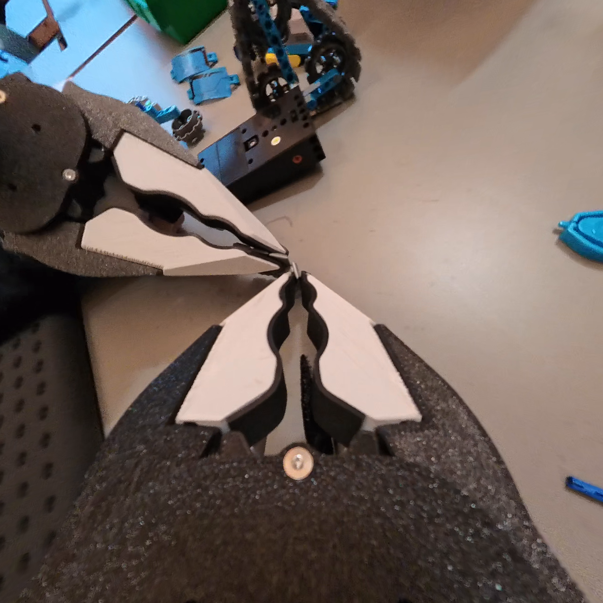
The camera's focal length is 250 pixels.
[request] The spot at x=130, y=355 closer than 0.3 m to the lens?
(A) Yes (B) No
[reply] A
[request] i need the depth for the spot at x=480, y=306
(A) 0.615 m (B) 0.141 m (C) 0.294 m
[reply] B
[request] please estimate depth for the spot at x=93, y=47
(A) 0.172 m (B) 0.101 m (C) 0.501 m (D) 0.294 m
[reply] C
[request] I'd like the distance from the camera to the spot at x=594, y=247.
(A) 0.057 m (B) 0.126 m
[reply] B
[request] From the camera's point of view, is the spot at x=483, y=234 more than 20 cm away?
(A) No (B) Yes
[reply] A
